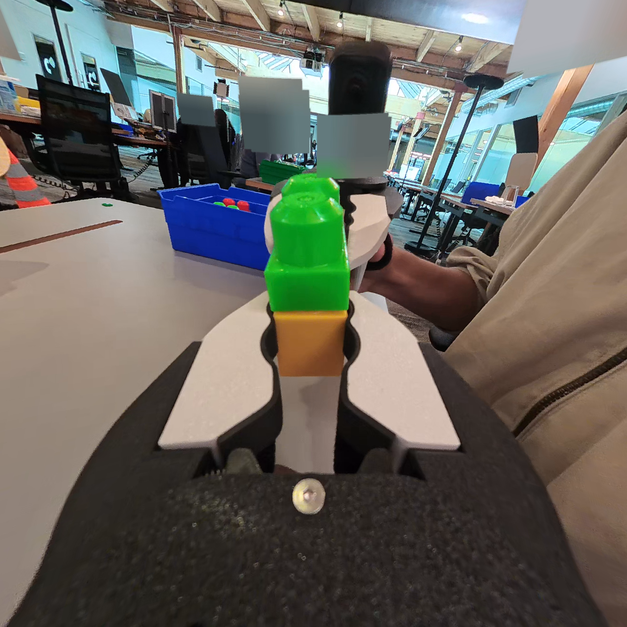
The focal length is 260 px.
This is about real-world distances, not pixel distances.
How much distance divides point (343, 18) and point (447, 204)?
432.0cm

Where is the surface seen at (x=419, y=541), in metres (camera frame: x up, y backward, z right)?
(-0.038, -0.043, 0.018)

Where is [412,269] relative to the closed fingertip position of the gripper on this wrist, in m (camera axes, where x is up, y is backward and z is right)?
(0.048, -0.206, 0.133)

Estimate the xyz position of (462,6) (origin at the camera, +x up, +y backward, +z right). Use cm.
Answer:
(331.3, -283.8, 160.5)

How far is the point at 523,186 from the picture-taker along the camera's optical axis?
6.766 feet

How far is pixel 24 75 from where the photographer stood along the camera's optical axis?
4.54 m

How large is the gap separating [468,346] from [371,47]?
0.909ft

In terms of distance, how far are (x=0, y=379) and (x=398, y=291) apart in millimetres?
411

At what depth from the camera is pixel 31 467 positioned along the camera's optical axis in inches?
6.63

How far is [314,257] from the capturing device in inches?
3.76

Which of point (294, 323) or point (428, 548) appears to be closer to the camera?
point (428, 548)

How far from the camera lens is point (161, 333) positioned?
29.8cm

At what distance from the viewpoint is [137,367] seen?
0.25 m

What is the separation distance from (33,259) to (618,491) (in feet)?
2.15

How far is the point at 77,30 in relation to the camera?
16.243 ft

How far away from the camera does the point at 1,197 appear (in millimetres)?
2596

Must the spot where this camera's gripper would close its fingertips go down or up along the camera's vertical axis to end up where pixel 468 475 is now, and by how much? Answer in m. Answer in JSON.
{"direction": "down", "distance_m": 0.044}

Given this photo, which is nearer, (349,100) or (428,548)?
(428,548)

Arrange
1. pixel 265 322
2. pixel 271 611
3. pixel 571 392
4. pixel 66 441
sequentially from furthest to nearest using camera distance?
pixel 571 392 → pixel 66 441 → pixel 265 322 → pixel 271 611

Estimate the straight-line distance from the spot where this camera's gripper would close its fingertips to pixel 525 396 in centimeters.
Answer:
23.2

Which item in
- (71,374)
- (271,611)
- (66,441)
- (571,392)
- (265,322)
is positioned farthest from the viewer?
(71,374)

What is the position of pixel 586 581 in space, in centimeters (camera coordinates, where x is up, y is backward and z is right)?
(-16.0, -15.7, 16.3)

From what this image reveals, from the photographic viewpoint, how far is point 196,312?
0.34 m

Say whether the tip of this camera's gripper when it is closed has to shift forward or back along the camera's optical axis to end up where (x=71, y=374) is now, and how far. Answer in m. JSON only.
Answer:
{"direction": "forward", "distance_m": 0.088}

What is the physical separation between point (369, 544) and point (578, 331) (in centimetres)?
26.2

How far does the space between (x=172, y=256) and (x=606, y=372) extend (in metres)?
0.57
